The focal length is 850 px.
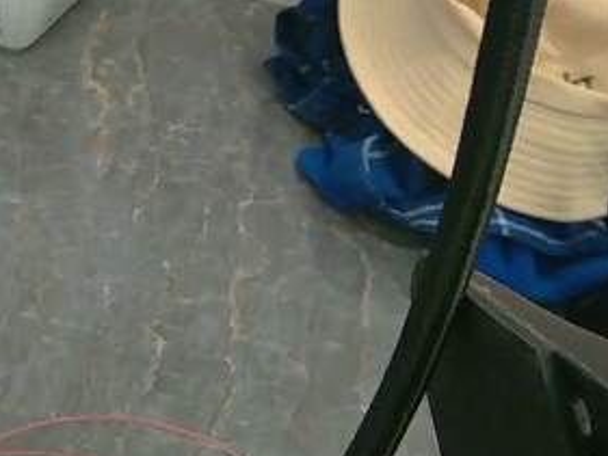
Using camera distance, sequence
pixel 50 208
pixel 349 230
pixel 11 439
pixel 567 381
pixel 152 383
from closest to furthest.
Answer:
1. pixel 567 381
2. pixel 11 439
3. pixel 152 383
4. pixel 50 208
5. pixel 349 230

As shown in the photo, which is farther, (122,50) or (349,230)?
(122,50)

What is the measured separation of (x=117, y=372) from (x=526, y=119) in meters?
0.264

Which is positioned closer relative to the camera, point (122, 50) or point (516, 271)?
point (516, 271)

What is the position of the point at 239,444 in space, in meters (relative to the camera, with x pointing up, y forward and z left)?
(-0.101, 0.402, 0.031)

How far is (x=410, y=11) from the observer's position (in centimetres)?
52.1

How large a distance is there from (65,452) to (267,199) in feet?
0.680

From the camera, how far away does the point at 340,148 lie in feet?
1.775

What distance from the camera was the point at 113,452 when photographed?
0.383 m

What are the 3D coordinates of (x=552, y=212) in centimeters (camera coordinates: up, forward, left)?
(0.9, 50.6, -13.9)

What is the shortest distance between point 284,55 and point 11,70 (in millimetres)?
190

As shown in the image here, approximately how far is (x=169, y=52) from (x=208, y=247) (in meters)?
0.197

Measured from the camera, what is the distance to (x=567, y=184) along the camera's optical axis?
19.90 inches

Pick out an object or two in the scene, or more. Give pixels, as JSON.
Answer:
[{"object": "black cable", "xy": [492, 193]}]

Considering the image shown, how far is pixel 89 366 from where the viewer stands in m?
0.412

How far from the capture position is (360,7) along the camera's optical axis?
550 mm

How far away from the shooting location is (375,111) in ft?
1.698

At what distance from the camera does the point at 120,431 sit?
15.41 inches
